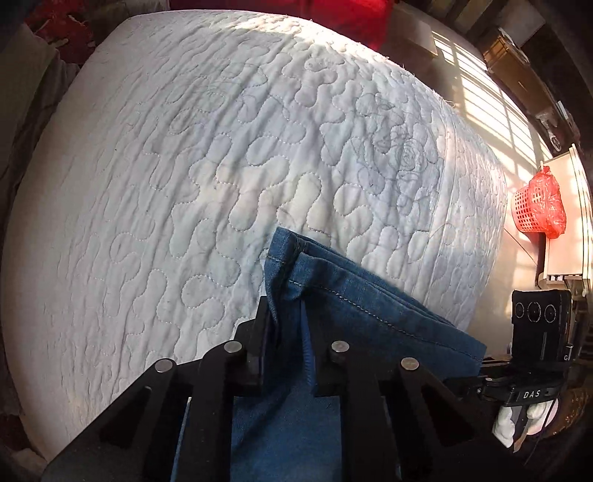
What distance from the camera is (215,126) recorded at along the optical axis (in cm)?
14.0

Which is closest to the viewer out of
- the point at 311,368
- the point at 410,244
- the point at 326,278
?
the point at 311,368

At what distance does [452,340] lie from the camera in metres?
0.12

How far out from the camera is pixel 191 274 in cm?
13.3

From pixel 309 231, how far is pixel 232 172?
6.2 centimetres

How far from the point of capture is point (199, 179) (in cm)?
13.7

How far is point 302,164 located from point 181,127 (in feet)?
0.30

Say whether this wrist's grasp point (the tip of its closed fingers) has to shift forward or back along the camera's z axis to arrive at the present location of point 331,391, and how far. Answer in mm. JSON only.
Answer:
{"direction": "back", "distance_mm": 63}

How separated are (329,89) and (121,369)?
274 mm

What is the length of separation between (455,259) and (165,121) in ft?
0.84

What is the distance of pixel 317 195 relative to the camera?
14.1 cm

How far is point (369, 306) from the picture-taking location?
0.13 m

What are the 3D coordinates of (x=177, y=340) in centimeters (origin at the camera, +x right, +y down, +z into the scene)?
(-7.2, 6.4, 13.0)

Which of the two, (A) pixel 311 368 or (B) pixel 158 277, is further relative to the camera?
(B) pixel 158 277

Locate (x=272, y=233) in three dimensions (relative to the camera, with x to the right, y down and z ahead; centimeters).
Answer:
(-0.8, -0.6, 13.7)

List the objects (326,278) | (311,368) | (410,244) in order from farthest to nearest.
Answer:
(410,244)
(326,278)
(311,368)

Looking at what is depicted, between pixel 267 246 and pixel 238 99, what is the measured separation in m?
0.11

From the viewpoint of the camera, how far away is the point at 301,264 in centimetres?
12.1

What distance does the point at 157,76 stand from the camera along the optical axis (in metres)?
0.14

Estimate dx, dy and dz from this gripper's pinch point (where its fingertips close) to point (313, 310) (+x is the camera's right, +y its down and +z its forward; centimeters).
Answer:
(1.4, -0.1, -2.0)

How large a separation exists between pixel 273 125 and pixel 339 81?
0.248 feet

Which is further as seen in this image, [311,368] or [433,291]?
[433,291]

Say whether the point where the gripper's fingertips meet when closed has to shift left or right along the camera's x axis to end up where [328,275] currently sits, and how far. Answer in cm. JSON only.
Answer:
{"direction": "right", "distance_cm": 2.4}

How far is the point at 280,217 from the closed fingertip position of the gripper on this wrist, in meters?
0.05

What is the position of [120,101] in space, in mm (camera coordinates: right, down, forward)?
(-155, -133, 139)

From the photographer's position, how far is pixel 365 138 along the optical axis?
14.6 centimetres
